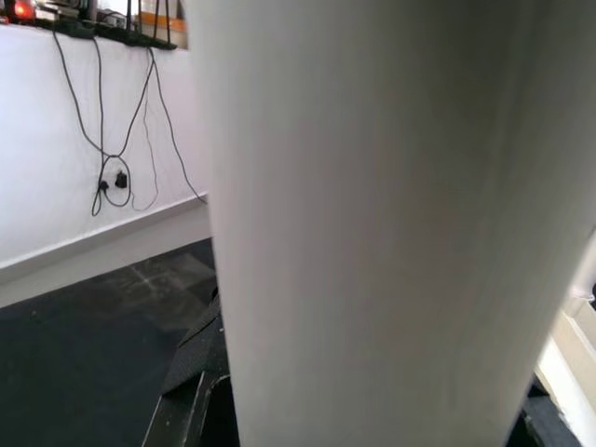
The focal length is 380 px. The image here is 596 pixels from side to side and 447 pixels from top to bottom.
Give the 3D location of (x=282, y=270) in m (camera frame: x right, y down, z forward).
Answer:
(-0.002, 0.007, 0.051)

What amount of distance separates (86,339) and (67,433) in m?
0.095

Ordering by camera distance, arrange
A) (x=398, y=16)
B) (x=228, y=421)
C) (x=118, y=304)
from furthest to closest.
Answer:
(x=118, y=304) > (x=228, y=421) > (x=398, y=16)

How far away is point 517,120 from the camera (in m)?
0.041

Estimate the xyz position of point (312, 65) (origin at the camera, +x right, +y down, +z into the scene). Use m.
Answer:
(0.001, -0.017, 0.041)

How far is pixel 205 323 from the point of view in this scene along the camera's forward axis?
7.9 cm

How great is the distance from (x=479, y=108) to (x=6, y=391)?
391 millimetres

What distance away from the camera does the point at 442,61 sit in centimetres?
3.8

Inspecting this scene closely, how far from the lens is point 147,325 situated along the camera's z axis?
1.287 ft

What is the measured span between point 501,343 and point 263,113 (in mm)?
47

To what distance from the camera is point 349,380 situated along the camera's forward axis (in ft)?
0.184

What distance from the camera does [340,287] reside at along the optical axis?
0.050m

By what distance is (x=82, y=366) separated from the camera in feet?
1.092

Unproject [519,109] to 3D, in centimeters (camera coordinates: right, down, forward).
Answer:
(2.4, -1.2, 4.1)

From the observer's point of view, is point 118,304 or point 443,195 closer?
point 443,195

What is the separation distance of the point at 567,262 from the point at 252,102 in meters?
0.048

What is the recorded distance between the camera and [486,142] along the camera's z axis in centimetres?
4.2

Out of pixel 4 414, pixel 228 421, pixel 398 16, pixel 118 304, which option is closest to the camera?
pixel 398 16

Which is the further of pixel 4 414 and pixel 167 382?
pixel 4 414

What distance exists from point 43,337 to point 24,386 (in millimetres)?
53

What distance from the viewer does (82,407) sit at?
300 mm

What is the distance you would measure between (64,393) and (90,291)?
0.432 ft

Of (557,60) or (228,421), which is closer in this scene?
(557,60)
